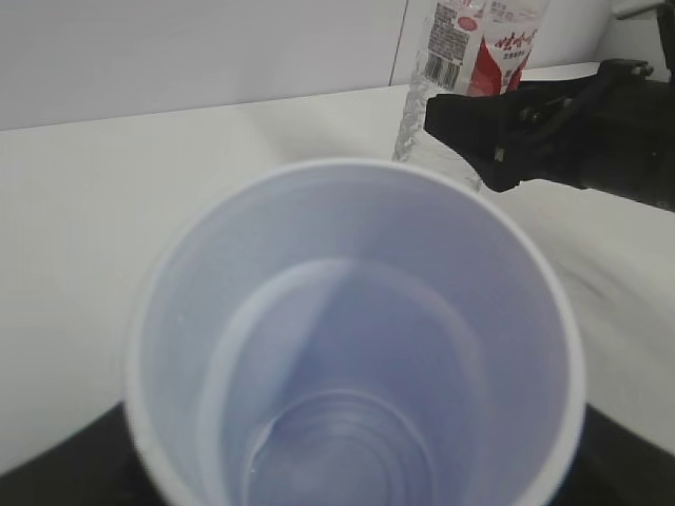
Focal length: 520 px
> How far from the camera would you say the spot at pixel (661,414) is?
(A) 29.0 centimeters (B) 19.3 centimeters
(A)
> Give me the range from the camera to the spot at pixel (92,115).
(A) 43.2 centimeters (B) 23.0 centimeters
(A)
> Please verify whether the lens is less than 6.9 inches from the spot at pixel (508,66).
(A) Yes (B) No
(B)
